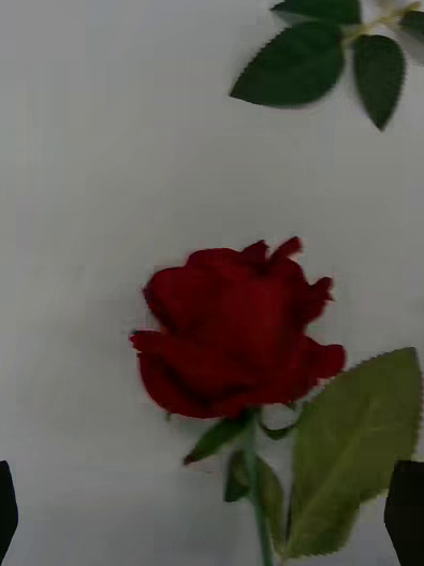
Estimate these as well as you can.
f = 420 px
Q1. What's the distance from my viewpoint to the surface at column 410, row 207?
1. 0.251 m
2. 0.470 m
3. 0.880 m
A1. 1

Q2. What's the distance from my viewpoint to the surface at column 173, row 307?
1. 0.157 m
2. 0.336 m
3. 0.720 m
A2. 1

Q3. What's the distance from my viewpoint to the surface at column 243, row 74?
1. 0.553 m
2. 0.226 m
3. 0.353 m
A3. 2

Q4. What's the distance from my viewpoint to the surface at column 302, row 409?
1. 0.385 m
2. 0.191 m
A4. 2

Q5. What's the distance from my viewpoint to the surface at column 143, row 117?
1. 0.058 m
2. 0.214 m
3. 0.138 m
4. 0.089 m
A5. 2

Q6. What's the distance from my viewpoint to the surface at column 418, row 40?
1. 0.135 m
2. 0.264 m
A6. 2

